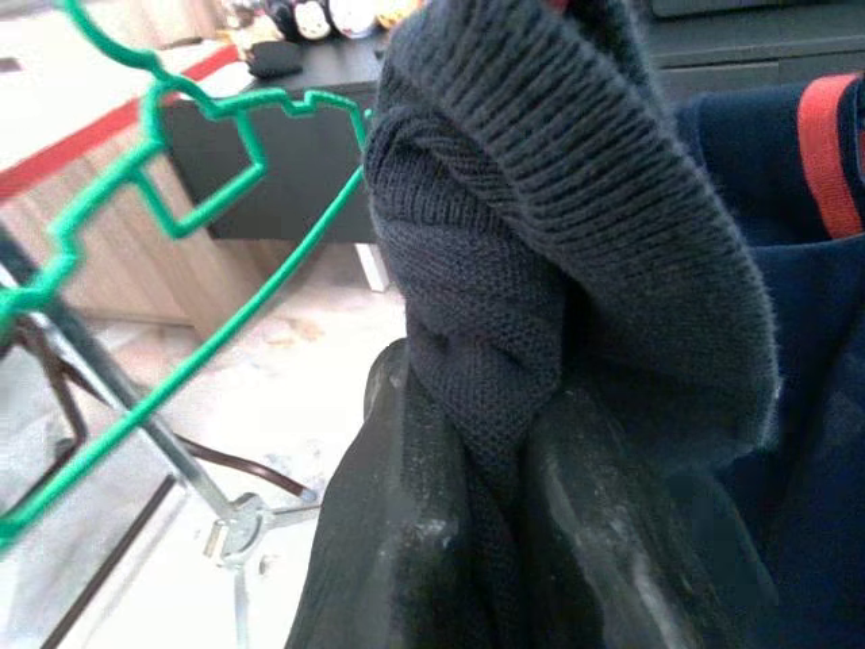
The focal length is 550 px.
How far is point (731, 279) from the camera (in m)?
0.062
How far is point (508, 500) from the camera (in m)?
0.064
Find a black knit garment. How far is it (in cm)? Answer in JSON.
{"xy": [554, 233], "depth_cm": 6.1}
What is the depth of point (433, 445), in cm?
6.0
